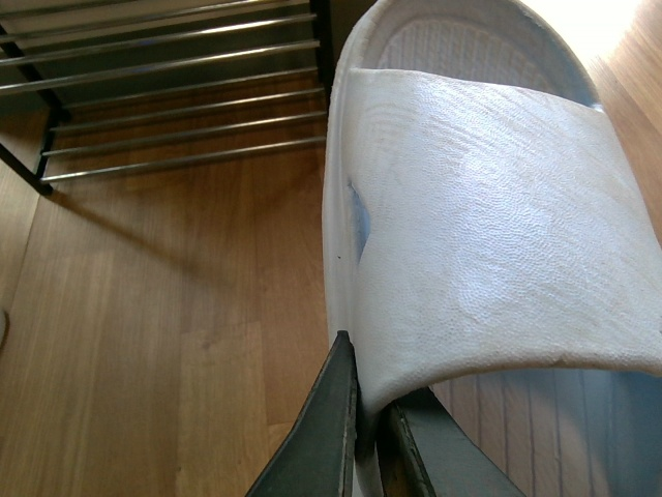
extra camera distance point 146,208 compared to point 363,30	53.2 cm
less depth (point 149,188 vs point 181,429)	Point 181,429
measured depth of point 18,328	56.6 cm
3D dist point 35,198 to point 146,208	19.8 cm
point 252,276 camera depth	58.9 cm
